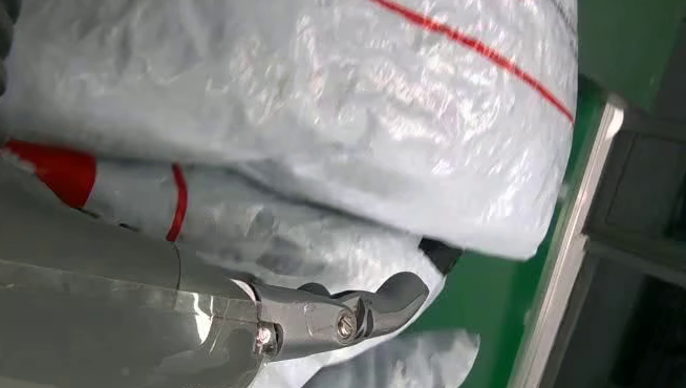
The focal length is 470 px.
How far off is the point at 604,350 from whoever took this picture (feet)? No need to be exact. -> 11 feet
Taking 6 feet as the threshold, is the point at 676,380 beyond it from the camera? -> yes
Give me the depth of the point at 617,347. Answer in feet. No need to be exact. -> 11 feet
Does the point at 633,26 appear closer to the camera than the point at 650,359 in this picture? -> yes
